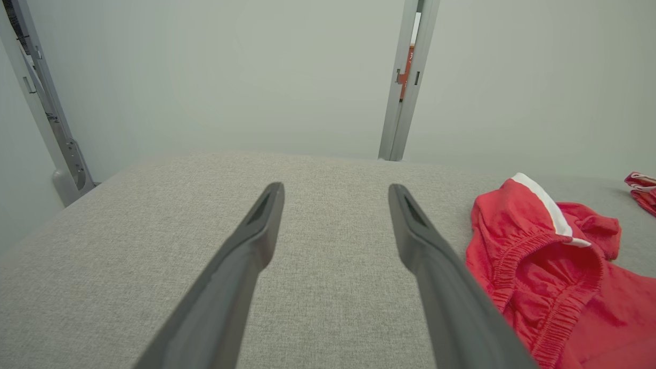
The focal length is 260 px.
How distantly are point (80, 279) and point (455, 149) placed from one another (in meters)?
0.86

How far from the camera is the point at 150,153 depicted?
819 millimetres

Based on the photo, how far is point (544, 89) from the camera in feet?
2.27

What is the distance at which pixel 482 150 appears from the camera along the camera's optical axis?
2.596 feet

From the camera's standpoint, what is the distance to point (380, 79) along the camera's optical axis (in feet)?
2.29

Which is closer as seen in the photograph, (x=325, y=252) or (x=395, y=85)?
(x=325, y=252)

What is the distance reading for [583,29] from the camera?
24.11 inches

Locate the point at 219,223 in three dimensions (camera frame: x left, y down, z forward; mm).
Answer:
(124, 45, 299)

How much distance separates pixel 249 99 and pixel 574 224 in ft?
2.39

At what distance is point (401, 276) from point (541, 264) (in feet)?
0.45

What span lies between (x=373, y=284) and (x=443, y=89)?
2.103 feet

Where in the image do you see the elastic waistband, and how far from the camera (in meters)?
(517, 251), 0.234 meters

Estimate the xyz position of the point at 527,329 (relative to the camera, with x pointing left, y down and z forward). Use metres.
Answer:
(-0.158, 0.115, 0.202)

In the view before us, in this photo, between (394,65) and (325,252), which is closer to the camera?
(325,252)

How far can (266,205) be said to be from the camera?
9.0cm

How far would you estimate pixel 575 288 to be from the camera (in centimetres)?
21.6

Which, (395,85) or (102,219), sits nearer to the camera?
(102,219)

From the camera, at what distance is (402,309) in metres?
0.23
